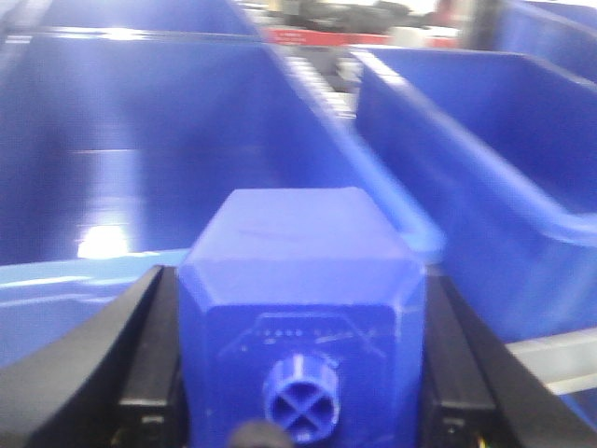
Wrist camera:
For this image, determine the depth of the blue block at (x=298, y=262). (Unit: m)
0.083 meters

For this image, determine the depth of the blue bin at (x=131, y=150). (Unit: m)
0.710 meters

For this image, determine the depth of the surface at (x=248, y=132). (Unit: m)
0.742 meters

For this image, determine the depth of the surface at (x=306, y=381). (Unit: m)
0.072 meters

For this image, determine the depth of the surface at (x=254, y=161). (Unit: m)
0.726 meters

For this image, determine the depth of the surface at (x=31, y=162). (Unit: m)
0.547 meters

